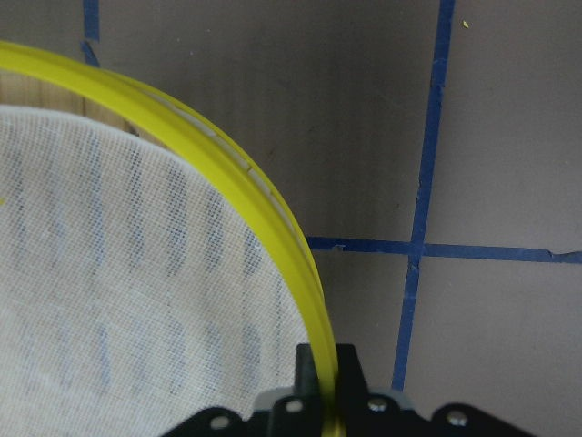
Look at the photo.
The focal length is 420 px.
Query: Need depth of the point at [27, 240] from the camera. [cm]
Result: 17.2 centimetres
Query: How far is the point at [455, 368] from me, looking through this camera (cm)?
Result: 33.8 centimetres
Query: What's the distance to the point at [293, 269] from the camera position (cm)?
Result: 12.7 centimetres
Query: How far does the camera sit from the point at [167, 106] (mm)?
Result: 127 millimetres
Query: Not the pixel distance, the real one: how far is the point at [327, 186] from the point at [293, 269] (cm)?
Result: 18.3 centimetres
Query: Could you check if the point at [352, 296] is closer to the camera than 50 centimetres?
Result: Yep
